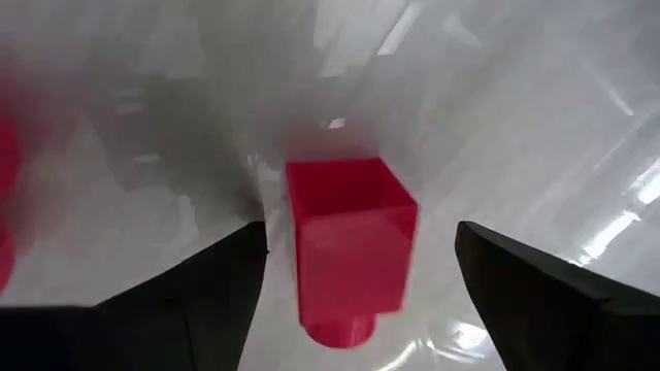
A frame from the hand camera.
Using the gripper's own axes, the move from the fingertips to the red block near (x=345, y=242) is 0.3 in to the left, 0.4 in up and 0.8 in back.
